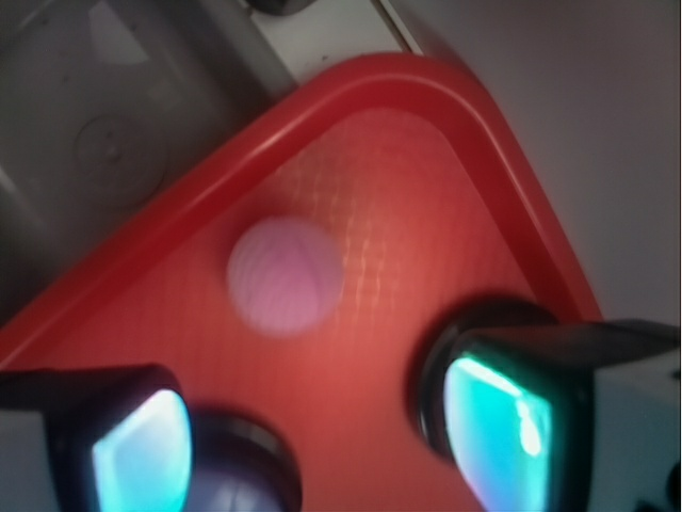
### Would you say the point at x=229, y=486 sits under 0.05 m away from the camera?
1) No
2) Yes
1)

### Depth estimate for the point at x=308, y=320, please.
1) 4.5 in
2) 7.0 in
1)

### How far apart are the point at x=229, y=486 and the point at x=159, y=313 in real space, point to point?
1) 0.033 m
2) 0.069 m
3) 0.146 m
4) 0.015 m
2)

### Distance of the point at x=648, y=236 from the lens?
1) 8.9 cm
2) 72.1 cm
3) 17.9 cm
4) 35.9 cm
3)

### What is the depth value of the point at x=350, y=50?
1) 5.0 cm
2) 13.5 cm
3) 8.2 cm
2)

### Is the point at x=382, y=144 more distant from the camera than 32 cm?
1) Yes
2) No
2)

